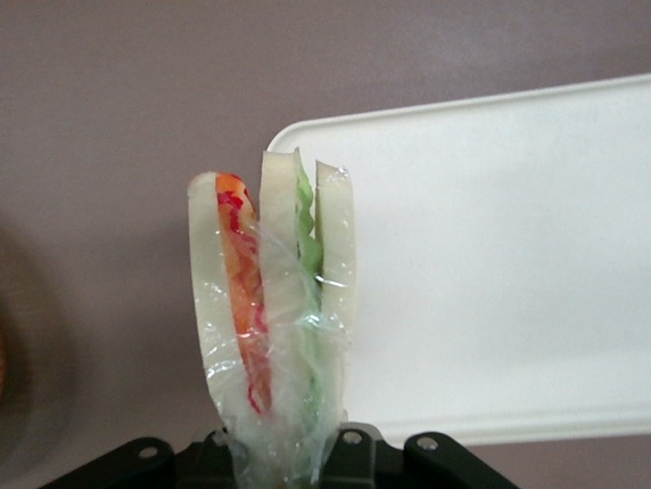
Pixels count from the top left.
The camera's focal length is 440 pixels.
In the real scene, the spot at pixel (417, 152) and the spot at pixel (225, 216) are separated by 21.3 centimetres, point to point.
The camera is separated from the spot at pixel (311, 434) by 10.9 centimetres.
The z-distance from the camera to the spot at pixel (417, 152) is 31.5 centimetres.
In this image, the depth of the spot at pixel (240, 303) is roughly 12.4 centimetres.
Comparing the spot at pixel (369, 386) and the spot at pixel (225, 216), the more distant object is the spot at pixel (369, 386).
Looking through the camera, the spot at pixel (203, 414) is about 37.6 centimetres away.
